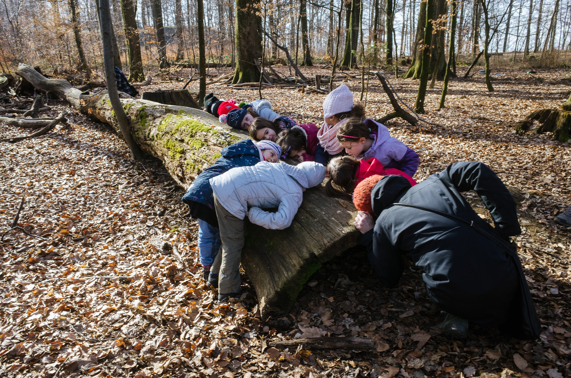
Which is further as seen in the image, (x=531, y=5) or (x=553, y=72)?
(x=531, y=5)

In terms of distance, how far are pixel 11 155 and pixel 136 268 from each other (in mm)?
4979

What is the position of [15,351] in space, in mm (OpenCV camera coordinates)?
(-2126, 1279, 2439)

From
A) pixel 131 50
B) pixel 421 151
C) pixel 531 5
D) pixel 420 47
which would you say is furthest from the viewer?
pixel 531 5

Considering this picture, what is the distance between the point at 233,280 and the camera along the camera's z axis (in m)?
2.99

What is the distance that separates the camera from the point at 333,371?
2301 millimetres

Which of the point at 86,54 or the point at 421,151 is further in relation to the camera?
the point at 86,54

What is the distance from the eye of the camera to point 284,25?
61.3ft

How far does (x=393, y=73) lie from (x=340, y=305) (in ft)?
63.7

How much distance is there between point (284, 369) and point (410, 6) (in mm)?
40531

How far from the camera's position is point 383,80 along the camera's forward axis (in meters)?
7.25

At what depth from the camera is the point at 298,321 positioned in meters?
2.76

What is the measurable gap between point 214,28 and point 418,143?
21.0m

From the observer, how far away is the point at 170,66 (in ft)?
55.6

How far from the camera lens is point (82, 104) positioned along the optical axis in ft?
29.4

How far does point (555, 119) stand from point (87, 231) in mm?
8748

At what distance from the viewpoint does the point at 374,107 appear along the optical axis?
34.3ft

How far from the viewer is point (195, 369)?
7.82ft

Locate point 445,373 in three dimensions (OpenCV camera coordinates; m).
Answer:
(1.12, 1.30, 2.17)

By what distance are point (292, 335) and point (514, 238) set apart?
9.34 feet

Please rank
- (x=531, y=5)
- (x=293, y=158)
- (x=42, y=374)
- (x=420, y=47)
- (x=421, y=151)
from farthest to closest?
(x=531, y=5) → (x=420, y=47) → (x=421, y=151) → (x=293, y=158) → (x=42, y=374)

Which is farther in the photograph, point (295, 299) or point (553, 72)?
point (553, 72)

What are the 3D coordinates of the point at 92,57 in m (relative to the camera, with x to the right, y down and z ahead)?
(-10.16, -6.91, 16.25)
